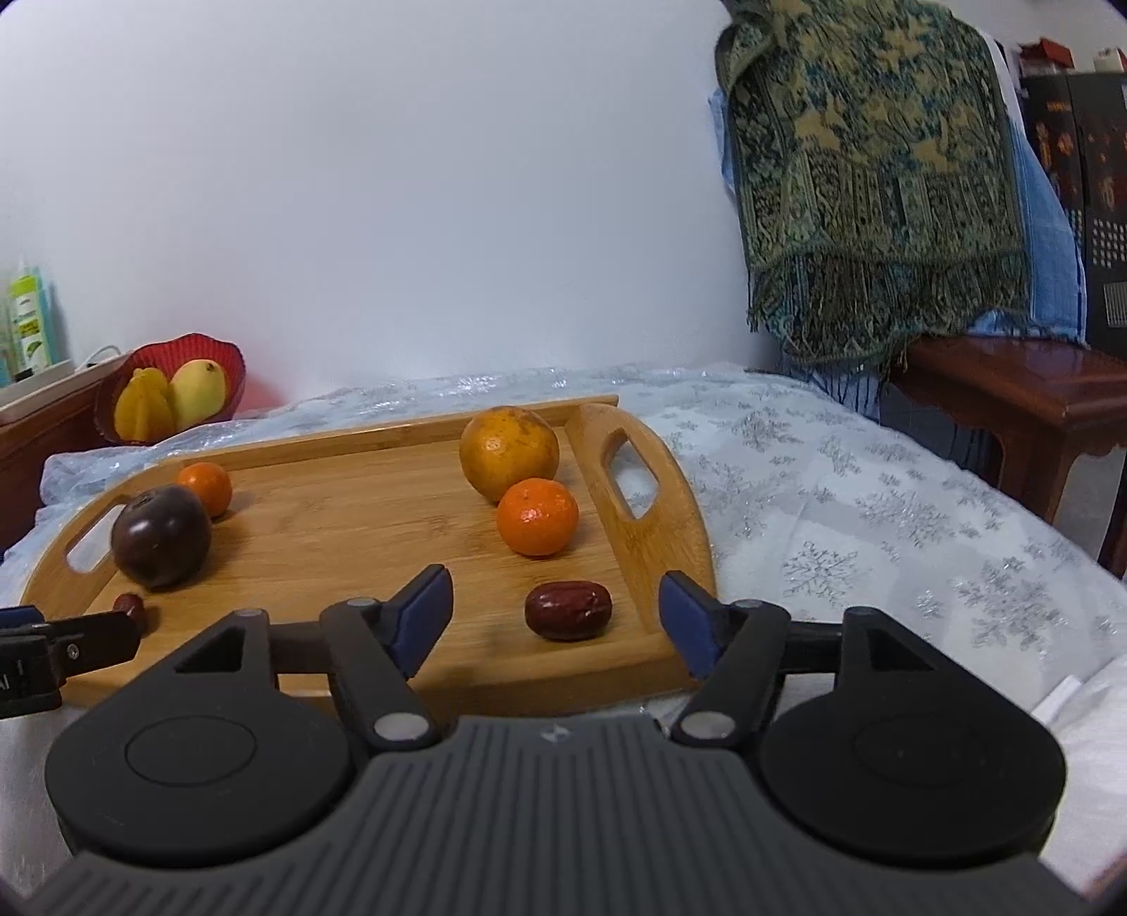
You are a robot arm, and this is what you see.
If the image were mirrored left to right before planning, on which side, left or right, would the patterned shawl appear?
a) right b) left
b
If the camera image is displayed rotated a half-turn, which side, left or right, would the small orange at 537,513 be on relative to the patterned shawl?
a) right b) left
a
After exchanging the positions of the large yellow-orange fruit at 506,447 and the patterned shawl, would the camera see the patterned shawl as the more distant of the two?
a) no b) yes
a
